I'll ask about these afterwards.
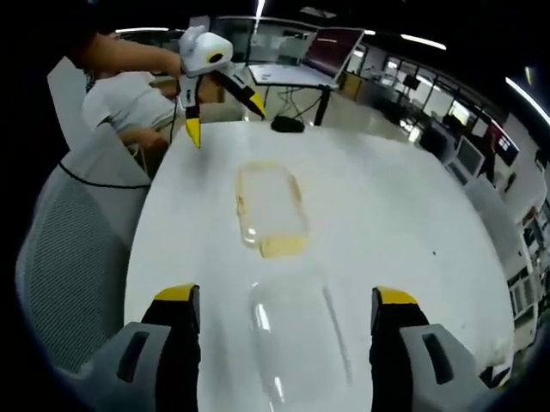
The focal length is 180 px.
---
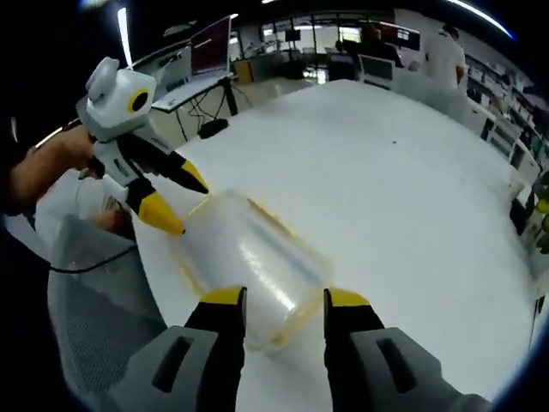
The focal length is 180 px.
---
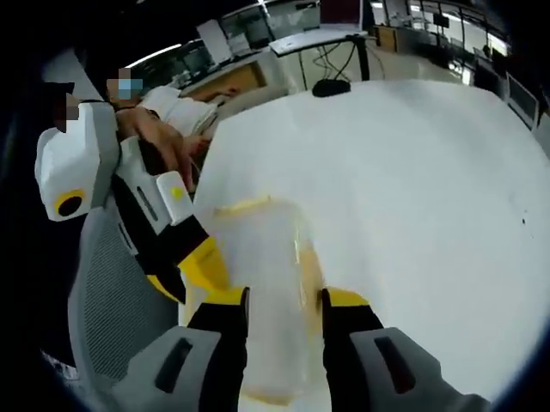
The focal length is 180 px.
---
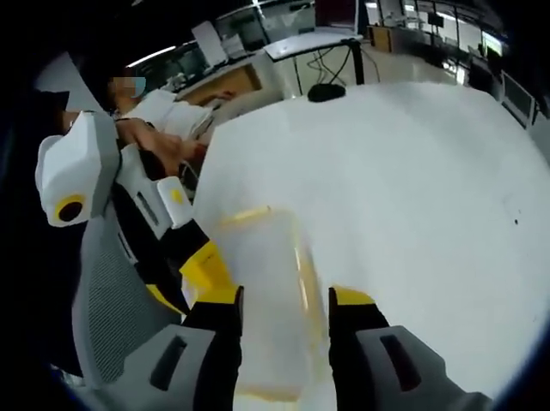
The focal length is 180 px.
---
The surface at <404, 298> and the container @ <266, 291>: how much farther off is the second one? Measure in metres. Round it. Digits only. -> 0.05
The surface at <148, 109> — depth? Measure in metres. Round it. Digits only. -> 0.63
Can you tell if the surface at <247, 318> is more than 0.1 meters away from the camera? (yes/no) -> yes
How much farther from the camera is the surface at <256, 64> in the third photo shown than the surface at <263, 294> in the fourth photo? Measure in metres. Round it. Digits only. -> 1.15
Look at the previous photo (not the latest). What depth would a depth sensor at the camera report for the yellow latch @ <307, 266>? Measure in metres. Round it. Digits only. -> 0.19
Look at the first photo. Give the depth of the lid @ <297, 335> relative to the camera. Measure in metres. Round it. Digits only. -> 0.19
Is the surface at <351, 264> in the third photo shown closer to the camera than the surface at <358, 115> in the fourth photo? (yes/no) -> yes
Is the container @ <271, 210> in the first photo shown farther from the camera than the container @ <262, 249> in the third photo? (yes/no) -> yes
